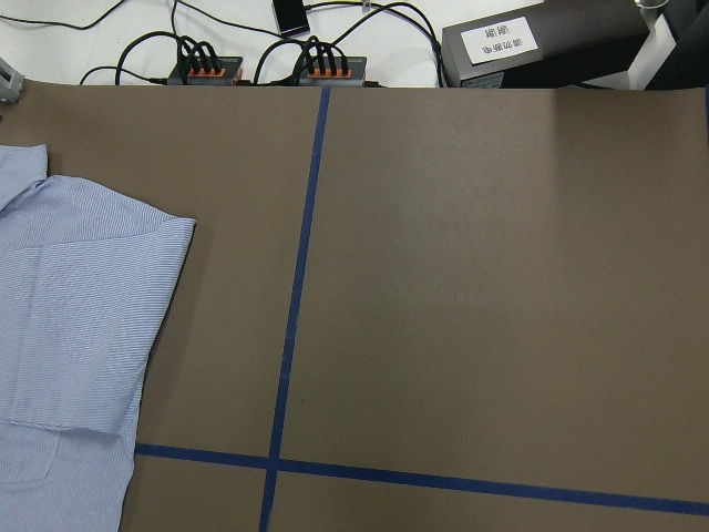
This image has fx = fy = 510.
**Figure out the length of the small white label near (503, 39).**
3.1 in

